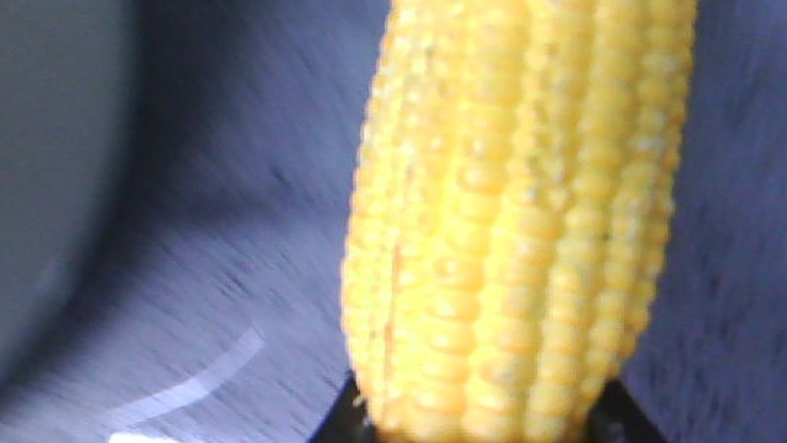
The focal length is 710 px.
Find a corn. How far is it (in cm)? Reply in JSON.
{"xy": [520, 137], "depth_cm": 9.1}
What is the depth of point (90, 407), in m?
0.208
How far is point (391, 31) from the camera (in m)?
0.107
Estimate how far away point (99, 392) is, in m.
0.208
